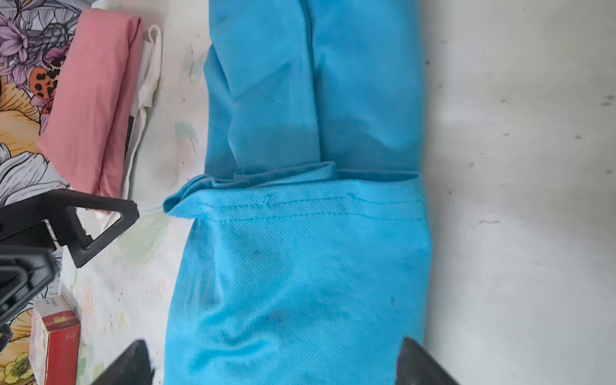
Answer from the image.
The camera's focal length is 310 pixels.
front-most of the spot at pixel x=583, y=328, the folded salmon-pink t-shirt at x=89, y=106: The spot at pixel x=583, y=328.
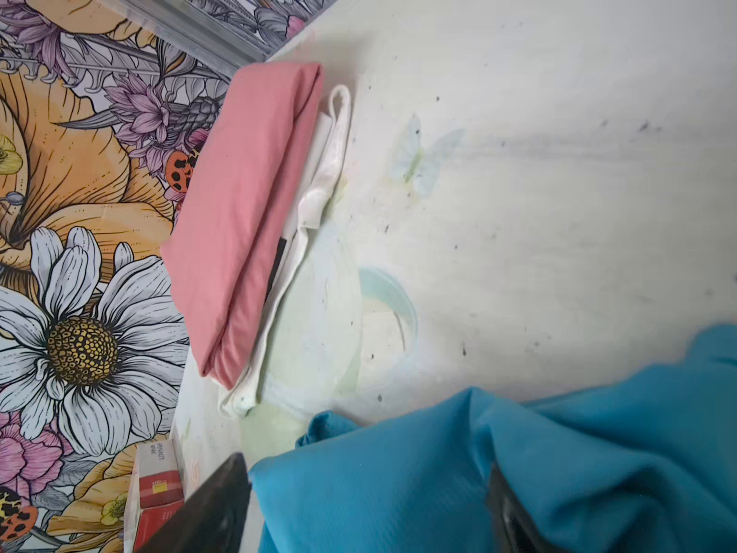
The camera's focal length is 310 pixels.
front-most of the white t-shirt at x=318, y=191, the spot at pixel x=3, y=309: The white t-shirt at x=318, y=191.
